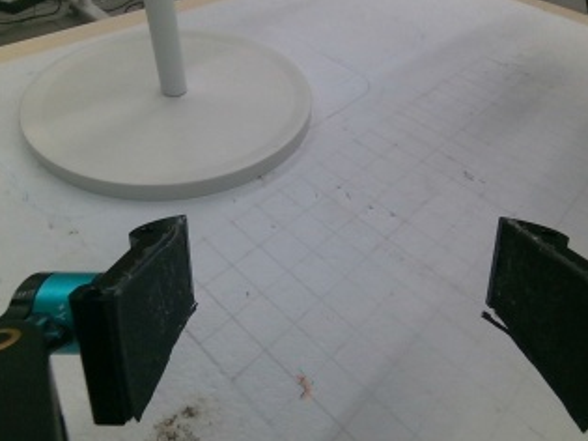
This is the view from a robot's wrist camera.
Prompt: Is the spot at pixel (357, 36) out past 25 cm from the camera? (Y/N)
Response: Y.

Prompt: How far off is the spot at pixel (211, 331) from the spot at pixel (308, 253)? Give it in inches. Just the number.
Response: 2.7

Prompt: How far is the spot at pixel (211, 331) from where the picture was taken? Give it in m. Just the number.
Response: 0.194

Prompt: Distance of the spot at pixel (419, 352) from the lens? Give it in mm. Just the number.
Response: 194

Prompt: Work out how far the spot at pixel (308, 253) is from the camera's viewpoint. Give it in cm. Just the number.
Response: 22.9

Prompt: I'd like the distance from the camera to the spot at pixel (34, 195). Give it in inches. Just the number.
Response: 9.6

